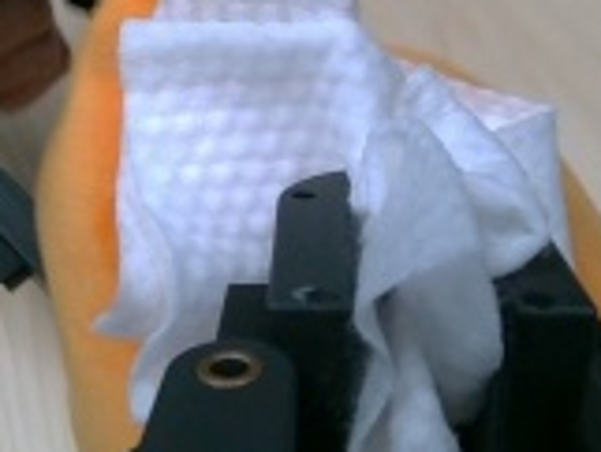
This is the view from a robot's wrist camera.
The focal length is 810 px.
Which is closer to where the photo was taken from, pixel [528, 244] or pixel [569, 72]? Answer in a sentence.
It looks like pixel [528, 244] is nearer.

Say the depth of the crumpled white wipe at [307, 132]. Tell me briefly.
Roughly 9.8 cm.

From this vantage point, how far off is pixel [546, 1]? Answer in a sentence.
I'd say 32.0 cm.

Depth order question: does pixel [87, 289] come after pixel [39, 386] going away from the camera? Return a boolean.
false

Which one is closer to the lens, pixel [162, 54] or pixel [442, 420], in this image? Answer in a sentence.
Pixel [442, 420] is nearer.

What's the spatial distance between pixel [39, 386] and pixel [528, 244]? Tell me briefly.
Somewhere around 19.2 cm.

